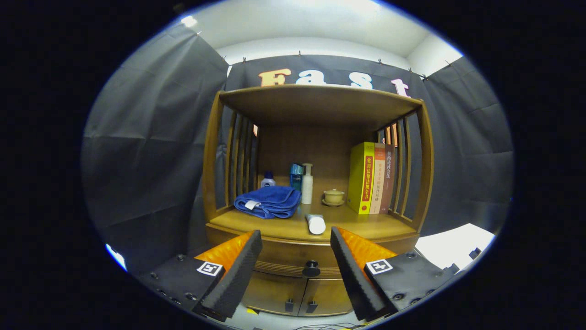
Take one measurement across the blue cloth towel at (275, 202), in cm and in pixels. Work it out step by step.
Physical size ≈ 20.8 cm
Opposite edges: (234, 202), (300, 202)
Apparent size = 300 − 234 = 66 px
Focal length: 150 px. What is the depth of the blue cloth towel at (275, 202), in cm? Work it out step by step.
Depth = focal length × physical size / apparent size = 150 × 20.8 / 66 = 47.3 cm
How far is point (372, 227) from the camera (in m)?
0.349
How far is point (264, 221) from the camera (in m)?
0.386
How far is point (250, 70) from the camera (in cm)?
98.1
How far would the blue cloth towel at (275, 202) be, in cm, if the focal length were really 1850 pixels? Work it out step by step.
Depth = focal length × physical size / apparent size = 1850 × 20.8 / 66 = 583.0 cm
